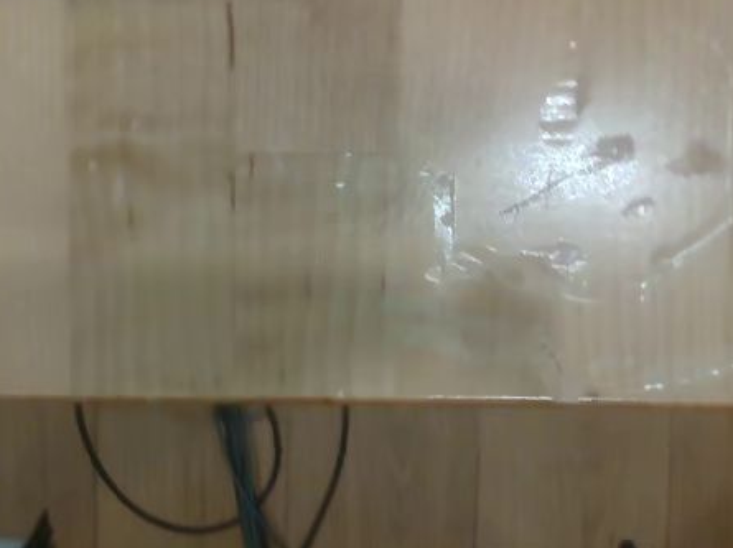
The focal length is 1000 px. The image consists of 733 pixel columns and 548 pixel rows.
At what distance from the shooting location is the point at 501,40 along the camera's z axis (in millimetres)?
268

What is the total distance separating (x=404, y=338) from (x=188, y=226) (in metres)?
0.065

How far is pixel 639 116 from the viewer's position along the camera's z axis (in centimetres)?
27.1

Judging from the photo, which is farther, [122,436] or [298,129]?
[122,436]

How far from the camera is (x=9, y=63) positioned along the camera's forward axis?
0.262 metres

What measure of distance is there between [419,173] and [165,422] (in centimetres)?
61.9

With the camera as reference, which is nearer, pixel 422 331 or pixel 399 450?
pixel 422 331

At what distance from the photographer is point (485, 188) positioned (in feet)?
0.887

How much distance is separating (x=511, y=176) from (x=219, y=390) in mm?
97

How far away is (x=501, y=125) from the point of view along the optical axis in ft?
0.884

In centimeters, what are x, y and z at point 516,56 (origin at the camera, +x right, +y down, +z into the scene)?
(3.9, -5.7, 26.8)

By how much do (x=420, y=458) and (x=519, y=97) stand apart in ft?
1.983

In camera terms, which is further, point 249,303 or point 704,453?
point 704,453

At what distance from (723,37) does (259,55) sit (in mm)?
122

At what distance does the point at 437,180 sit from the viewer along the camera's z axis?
270 millimetres

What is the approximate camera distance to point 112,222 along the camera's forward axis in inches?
10.49

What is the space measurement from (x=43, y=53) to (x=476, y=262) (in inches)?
4.97

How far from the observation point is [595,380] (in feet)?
0.898

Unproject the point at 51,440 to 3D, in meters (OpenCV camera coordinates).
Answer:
(-0.267, 0.141, 0.842)

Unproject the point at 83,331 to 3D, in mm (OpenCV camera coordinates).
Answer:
(-76, 15, 268)

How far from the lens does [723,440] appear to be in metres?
0.834
